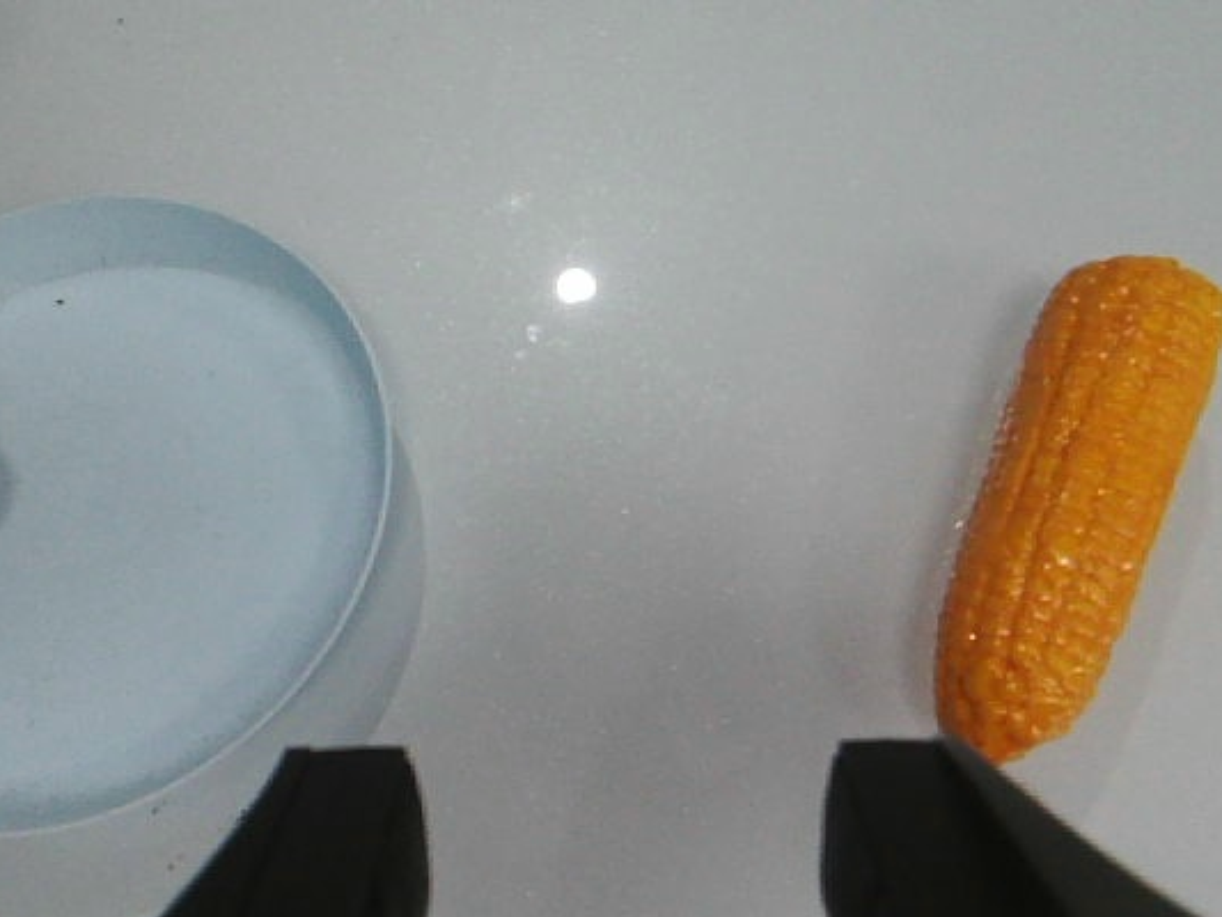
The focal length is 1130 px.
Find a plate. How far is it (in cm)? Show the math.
Pixel: (131, 452)
Opposite edges: (130, 200), (130, 801)
Span in pixels = 801 − 200 = 601 px
True span ≈ 17.6 cm
Distance from the camera = focal length × true span ÷ span in pixels = 1130 × 17.6 ÷ 601 = 33.1 cm
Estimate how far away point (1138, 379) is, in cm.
26.8
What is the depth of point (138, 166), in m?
0.366
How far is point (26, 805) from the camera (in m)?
0.299
